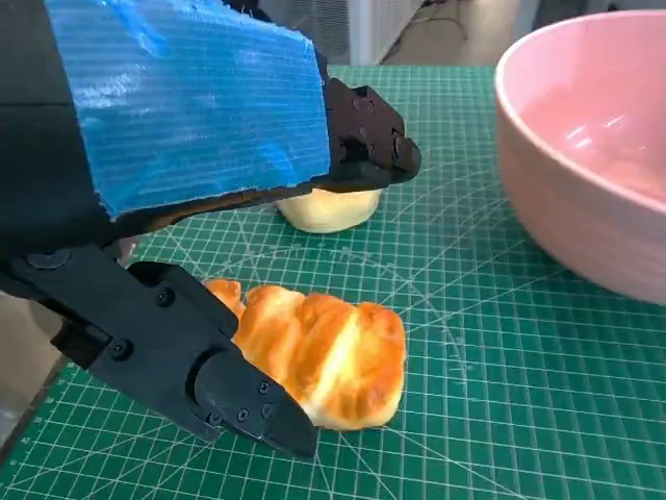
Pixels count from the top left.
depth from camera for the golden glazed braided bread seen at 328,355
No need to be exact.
Around 0.17 m.
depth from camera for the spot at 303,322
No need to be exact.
Around 0.18 m.
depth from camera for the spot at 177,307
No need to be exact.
Around 0.08 m.
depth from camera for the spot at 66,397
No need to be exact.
Around 0.21 m.
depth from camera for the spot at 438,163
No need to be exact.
Around 0.32 m.
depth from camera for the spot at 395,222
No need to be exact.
Around 0.28 m.
